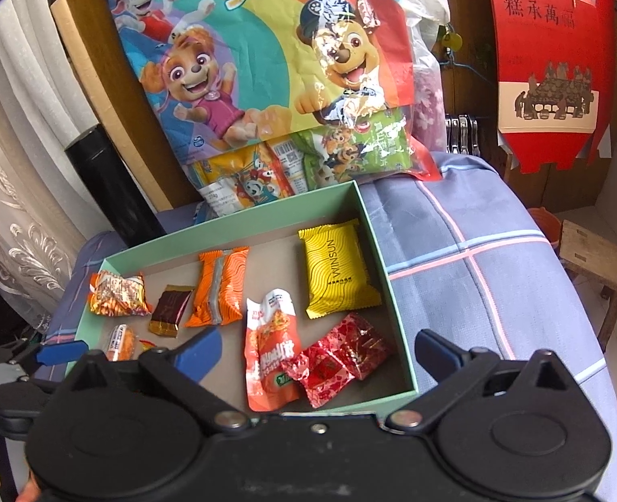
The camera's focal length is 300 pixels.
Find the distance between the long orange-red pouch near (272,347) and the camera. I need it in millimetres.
259 millimetres, roughly.

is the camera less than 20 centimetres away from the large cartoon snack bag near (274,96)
No

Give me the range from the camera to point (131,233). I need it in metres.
Estimated at 0.38 metres.

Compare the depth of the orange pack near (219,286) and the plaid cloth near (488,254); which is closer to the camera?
Going with the plaid cloth.

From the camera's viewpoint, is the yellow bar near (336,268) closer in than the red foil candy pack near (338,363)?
No

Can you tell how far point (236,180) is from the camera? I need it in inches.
Estimated at 15 inches.

